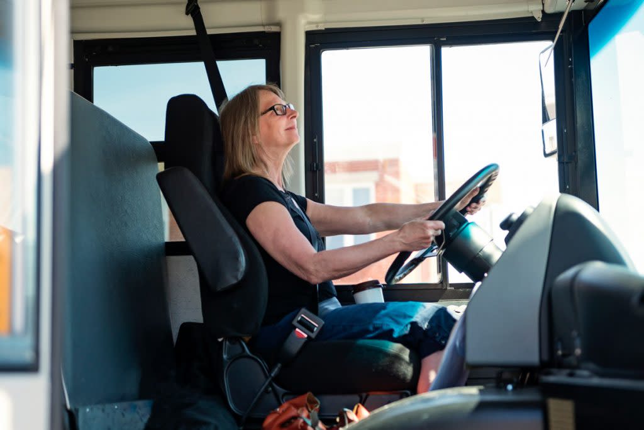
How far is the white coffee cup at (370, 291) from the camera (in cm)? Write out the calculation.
Edge pixels: (352, 291), (383, 291)
True size ~ 10.7 cm
Apparent size = 383 - 352 = 31 px
Focal length ~ 710 px
Depth = focal length * true size / apparent size = 710 * 10.7 / 31 = 245.1 cm
